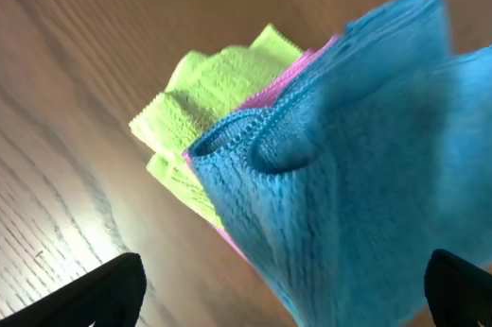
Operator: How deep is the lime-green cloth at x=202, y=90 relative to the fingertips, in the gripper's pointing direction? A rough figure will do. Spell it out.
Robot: Thirteen centimetres.
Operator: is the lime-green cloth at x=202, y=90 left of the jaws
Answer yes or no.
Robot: Yes.
